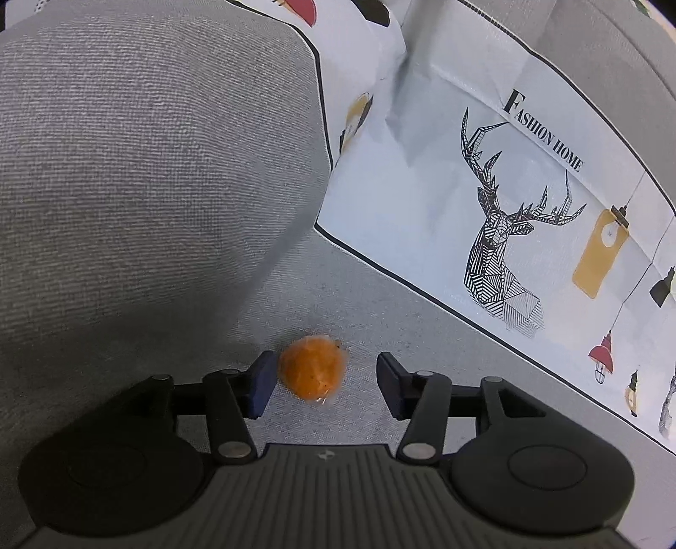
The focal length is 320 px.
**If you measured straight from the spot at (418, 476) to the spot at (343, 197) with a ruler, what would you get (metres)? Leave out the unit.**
0.239

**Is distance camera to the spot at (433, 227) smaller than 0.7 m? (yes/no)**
yes

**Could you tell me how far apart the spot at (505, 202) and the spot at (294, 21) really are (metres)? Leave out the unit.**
0.279

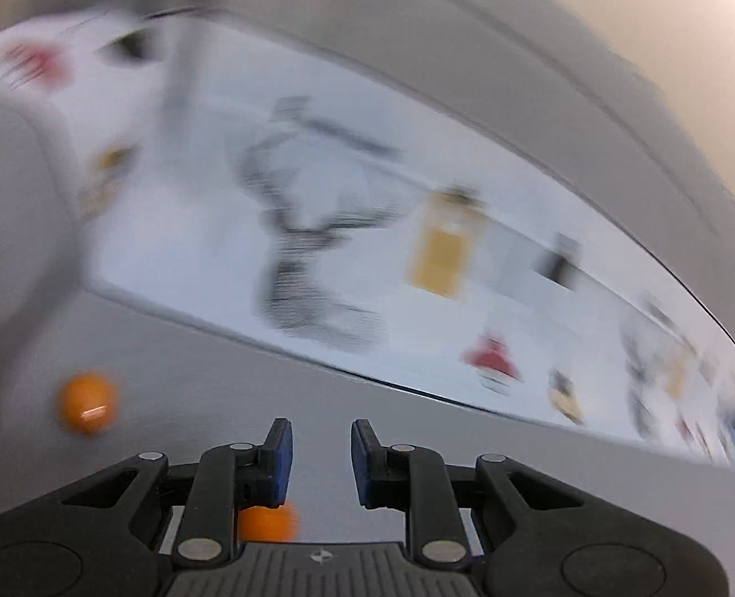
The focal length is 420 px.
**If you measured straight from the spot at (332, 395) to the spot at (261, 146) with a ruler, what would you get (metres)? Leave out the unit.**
0.251

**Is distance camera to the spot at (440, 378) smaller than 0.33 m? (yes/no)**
no

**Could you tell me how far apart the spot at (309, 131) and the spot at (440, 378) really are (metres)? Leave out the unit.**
0.285

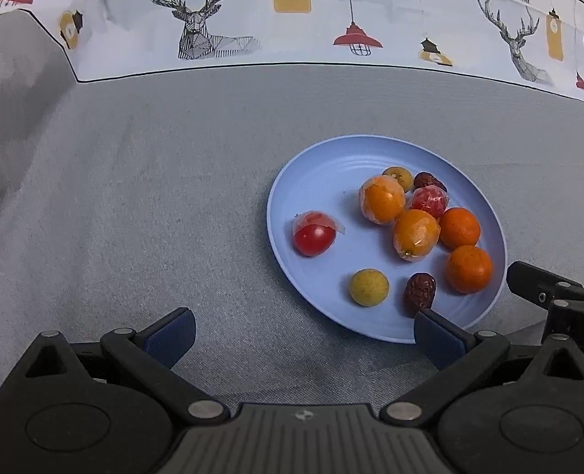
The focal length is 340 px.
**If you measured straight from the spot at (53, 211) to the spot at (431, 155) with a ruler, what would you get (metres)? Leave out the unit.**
0.364

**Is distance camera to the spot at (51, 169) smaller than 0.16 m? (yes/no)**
no

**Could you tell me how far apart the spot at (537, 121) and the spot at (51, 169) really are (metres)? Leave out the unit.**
0.667

